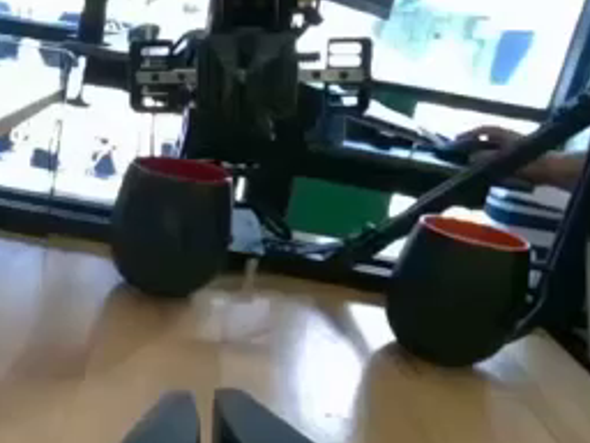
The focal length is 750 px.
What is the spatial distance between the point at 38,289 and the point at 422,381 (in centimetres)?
31.2

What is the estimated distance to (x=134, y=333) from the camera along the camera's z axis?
549 millimetres

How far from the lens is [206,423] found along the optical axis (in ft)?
1.420

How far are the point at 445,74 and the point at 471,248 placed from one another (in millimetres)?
3448

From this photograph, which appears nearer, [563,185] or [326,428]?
[326,428]

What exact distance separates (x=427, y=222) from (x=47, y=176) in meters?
0.432

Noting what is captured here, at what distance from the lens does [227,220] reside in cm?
63.2

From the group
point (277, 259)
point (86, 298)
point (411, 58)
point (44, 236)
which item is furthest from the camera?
point (411, 58)

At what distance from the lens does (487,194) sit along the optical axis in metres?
0.778

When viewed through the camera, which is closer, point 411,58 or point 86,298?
point 86,298

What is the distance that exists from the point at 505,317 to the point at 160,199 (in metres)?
0.284

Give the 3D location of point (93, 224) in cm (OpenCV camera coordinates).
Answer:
(-20.4, 0.2, 74.0)

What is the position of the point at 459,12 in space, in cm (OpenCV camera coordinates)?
(74.2, -97.2, 385.7)

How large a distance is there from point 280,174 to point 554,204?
0.281 metres

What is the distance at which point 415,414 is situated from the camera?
54.2cm

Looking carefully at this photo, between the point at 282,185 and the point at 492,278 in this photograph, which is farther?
the point at 282,185

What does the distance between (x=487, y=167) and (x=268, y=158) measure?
20.7cm

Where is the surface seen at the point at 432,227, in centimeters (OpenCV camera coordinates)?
(10.4, 0.6, 62.8)

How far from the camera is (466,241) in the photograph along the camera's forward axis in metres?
0.607

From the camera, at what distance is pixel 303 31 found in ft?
1.955

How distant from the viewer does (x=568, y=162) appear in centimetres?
82.0

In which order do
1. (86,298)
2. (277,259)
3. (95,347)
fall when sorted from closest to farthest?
(95,347) < (86,298) < (277,259)

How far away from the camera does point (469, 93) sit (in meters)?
3.969
